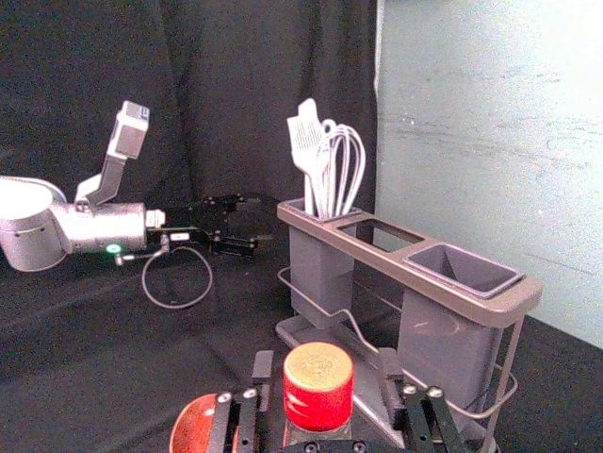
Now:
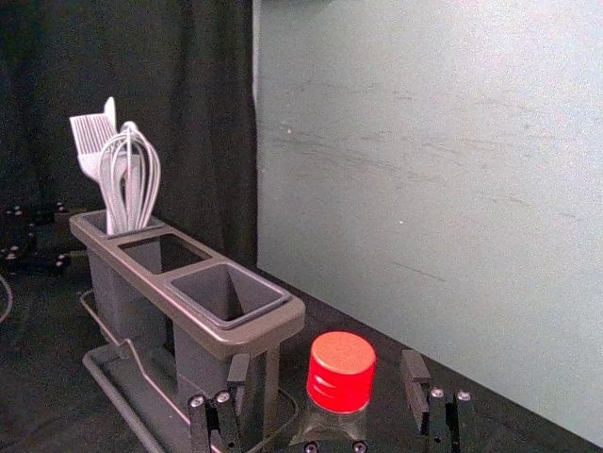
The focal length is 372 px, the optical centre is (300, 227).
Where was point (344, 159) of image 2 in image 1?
[474, 149]
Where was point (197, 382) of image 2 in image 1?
[427, 347]
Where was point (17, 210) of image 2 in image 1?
[211, 200]
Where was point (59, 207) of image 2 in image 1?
[239, 197]
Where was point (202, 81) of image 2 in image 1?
[326, 79]
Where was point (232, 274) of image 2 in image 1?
[450, 253]
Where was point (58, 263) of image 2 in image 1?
[251, 245]
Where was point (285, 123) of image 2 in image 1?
[407, 114]
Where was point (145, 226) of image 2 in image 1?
[348, 212]
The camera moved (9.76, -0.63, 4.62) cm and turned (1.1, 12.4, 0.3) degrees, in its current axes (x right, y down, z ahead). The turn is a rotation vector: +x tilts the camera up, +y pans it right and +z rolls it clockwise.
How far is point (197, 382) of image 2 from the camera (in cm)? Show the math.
Match in image 1: (427, 347)
Lens distortion: small
With the camera's turn undone = (427, 347) rotated by (-1.1, -12.4, -0.3) degrees = (343, 349)
Disparity in x = 343 - 197 = 146 px
Pixels from centre = 343 - 300 = 43 px
Depth = (focal length · move right - pixels from centre · move ahead) / disparity = (372 · 9.76 - 43 · 4.62) / 146 = (3630.72 - 198.66) / 146 = 3432.06 / 146 = 23.5 cm
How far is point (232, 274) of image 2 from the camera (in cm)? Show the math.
Match in image 1: (450, 253)
Lens distortion: small
With the camera's turn undone = (450, 253) rotated by (-1.1, -12.4, -0.3) degrees = (363, 258)
Disparity in x = 363 - 232 = 131 px
Pixels from centre = 363 - 300 = 63 px
Depth = (focal length · move right - pixels from centre · move ahead) / disparity = (372 · 9.76 - 63 · 4.62) / 131 = (3630.72 - 291.06) / 131 = 3339.66 / 131 = 25.5 cm
